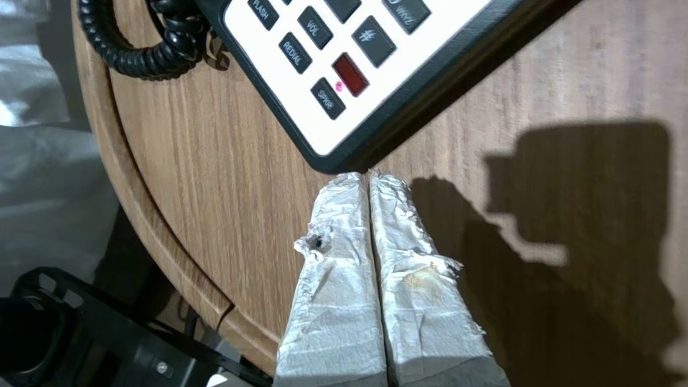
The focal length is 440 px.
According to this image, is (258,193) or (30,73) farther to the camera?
(30,73)

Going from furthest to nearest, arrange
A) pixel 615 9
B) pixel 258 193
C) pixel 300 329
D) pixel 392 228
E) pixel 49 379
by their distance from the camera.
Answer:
pixel 49 379 > pixel 258 193 > pixel 615 9 > pixel 392 228 > pixel 300 329

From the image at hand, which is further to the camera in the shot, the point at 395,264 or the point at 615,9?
the point at 615,9

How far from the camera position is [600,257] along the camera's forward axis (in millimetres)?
168

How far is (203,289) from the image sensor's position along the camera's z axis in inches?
9.62

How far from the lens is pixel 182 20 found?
0.202m

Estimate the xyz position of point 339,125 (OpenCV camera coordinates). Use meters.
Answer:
(-0.002, -0.026, 0.170)

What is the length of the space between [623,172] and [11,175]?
0.572 m

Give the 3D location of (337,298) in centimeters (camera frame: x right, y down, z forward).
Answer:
(-0.1, 2.1, 8.6)

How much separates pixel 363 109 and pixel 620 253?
11.0 cm

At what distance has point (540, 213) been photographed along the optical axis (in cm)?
17.6

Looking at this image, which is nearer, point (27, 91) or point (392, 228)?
point (392, 228)

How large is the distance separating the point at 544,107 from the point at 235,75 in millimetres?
145

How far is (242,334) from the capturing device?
9.16 inches

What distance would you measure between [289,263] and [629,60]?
0.167 meters

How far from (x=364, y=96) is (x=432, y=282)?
0.295 feet

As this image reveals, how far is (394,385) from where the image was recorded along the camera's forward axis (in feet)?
0.241

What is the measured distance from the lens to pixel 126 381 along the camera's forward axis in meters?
0.456

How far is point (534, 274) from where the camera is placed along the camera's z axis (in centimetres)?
17.9

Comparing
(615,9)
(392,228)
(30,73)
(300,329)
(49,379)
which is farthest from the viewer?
(49,379)

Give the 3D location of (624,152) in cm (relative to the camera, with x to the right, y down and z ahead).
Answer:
(10.2, -1.5, 16.2)

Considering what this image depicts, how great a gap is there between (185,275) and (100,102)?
11.6 centimetres

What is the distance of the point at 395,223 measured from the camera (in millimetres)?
105
